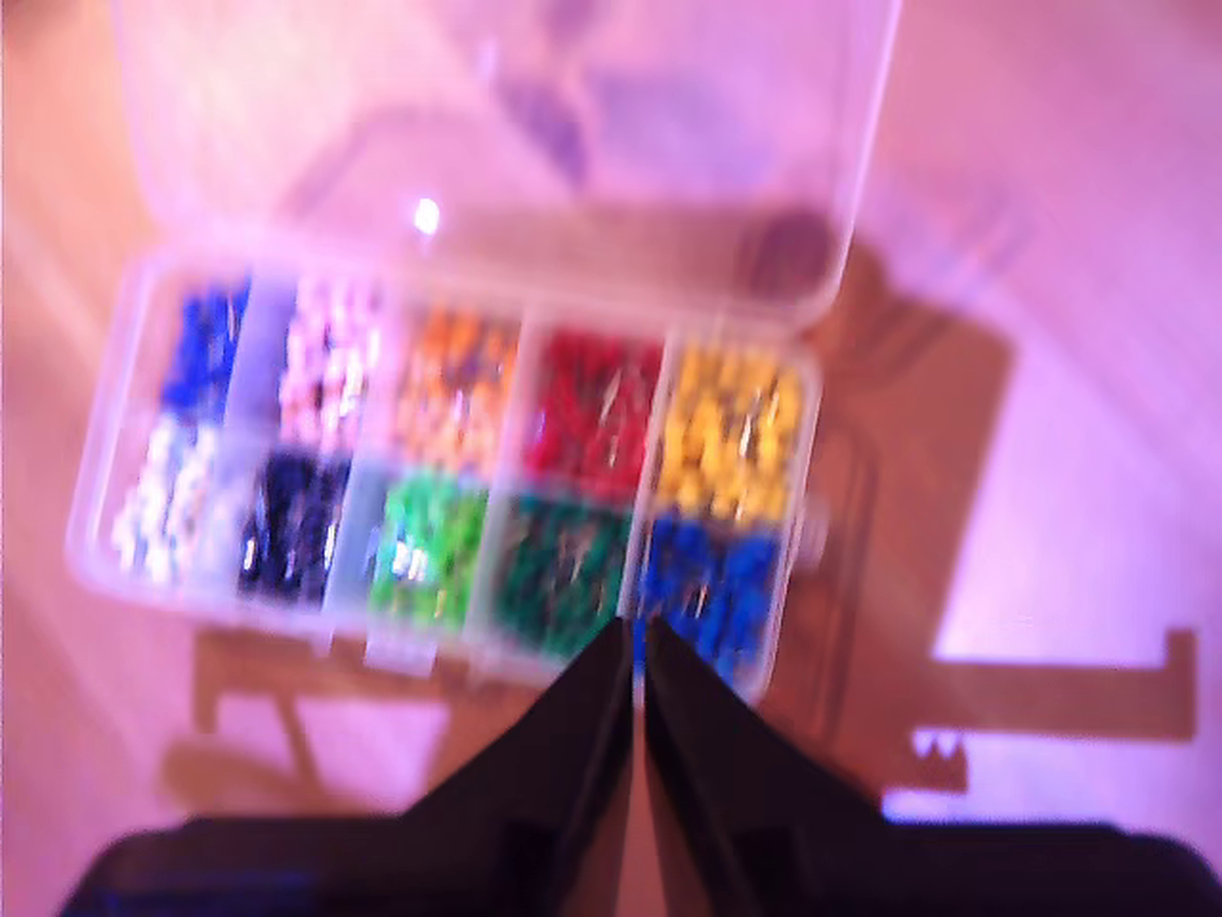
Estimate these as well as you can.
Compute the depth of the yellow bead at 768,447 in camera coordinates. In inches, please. approximately 5.9 inches
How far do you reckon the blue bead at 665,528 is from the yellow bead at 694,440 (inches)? approximately 0.6 inches
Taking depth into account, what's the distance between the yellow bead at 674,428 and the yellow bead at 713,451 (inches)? approximately 0.3 inches
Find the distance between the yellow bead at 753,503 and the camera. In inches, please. approximately 5.9 inches
